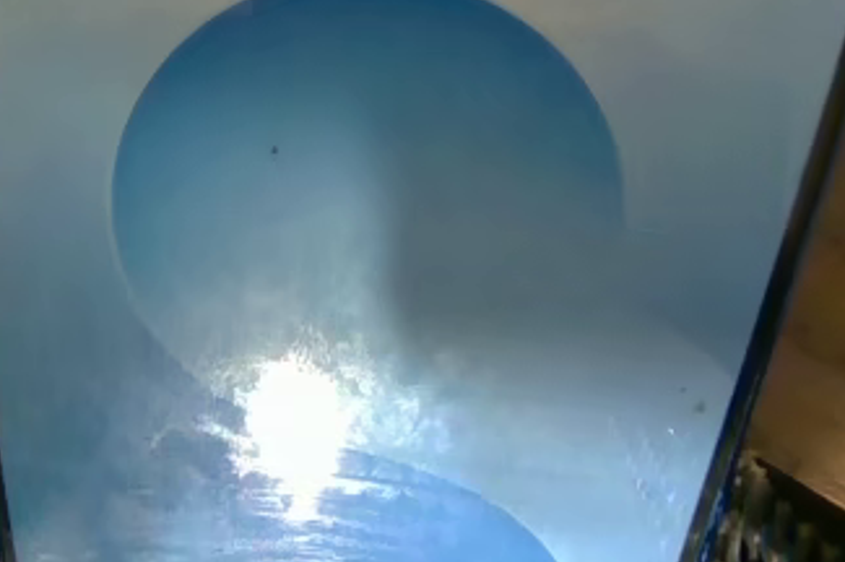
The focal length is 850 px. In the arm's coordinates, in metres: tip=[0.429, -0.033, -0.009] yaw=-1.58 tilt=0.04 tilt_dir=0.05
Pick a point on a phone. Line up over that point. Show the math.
Phone: at (396, 3)
Spot straight below the gripper: (334, 497)
Gap right in the image ≈ 0.004 m
Gap up in the image ≈ 0.055 m
Image right, in the arm's axes = (cos(yaw), sin(yaw)) = (cos(-1.58), sin(-1.58)) = (-0.009, -1.000)
Image up, in the arm's axes = (-sin(yaw), cos(yaw)) = (1.000, -0.009)
Move = gap right × image right + gap up × image up = 0.004 × (-0.009, -1.000) + 0.055 × (1.000, -0.009) = (0.055, -0.004) m
Target = tip + move = (0.429, -0.033) + (0.055, -0.004) = (0.484, -0.037) m
Length of the move = √(0.055² + (-0.004)²) = 0.055 m
Lined up to begin with (within 0.02 m)? 0.055 ≥ 0.02, so no
